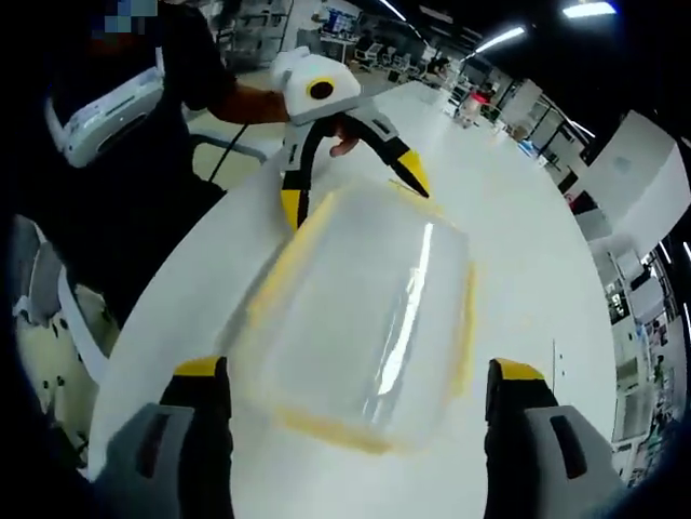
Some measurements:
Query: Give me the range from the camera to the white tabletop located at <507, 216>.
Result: The camera sees the white tabletop located at <507, 216> at a depth of 0.439 metres.
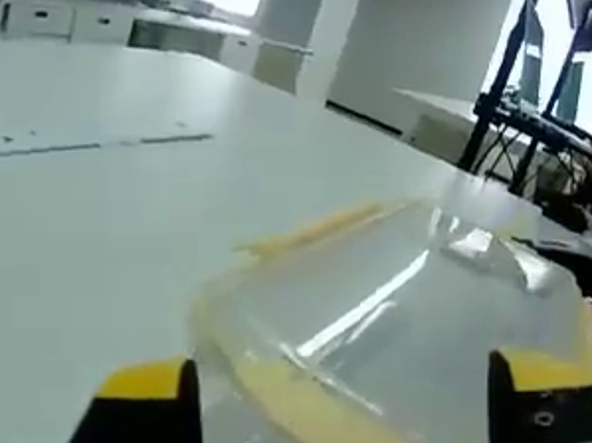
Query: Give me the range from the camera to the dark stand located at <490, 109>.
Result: The camera sees the dark stand located at <490, 109> at a depth of 0.884 metres.
